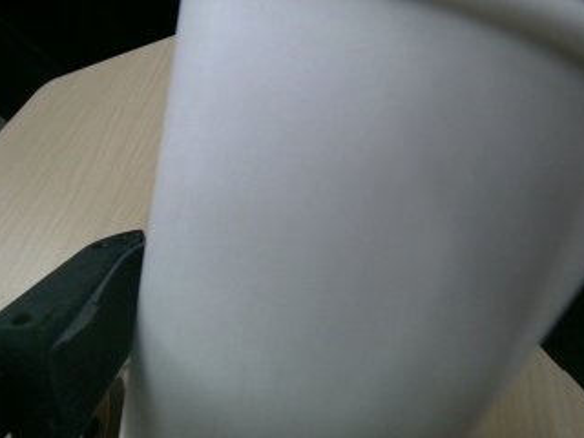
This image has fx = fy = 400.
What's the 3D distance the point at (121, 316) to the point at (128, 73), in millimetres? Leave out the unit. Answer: 459
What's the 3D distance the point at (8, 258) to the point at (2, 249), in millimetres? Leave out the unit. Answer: 20
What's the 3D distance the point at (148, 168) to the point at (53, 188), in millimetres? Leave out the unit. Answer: 112
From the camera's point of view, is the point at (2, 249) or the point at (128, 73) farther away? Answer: point at (128, 73)
